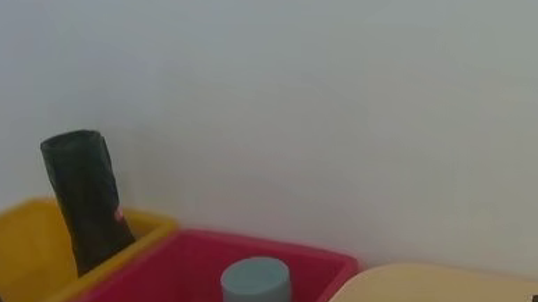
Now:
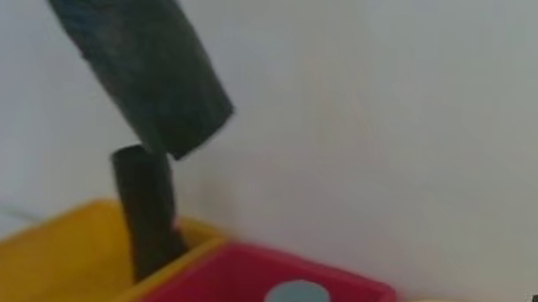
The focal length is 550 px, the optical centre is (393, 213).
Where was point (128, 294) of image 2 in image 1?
[73, 287]
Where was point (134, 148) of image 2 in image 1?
[67, 135]
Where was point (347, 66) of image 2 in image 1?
[286, 29]
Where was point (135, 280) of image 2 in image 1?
[80, 273]
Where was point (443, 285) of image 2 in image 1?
[404, 249]
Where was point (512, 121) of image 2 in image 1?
[458, 71]
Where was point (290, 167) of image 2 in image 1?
[236, 143]
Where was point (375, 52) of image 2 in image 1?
[313, 12]
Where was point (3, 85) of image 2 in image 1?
out of view
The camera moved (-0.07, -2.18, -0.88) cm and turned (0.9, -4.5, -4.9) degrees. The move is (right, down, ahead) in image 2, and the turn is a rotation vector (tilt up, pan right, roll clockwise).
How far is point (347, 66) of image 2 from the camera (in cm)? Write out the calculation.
Same point in image 1: (286, 29)
Lens distortion: small
Corrected for the turn = (286, 29) rotated by (-0.9, 4.5, 4.9) degrees = (346, 34)
Parallax in y = 34 − 66 = -32 px
Pixels from centre = 34 − 213 = -179 px
Depth = (focal length × move down − pixels from centre × move ahead) / parallax = (550 × (-2.18) − (-179) × (-0.88)) / (-32) = (-1199 − 157.52) / (-32) = -1356.52 / (-32) = 42.4 cm
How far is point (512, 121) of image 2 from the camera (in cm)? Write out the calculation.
Same point in image 1: (458, 71)
Lens distortion: small
Corrected for the turn = (458, 71) rotated by (-0.9, 4.5, 4.9) degrees = (514, 86)
Parallax in y = 86 − 121 = -35 px
Pixels from centre = 86 − 213 = -127 px
Depth = (focal length × move down − pixels from centre × move ahead) / parallax = (550 × (-2.18) − (-127) × (-0.88)) / (-35) = (-1199 − 111.76) / (-35) = -1310.76 / (-35) = 37.5 cm
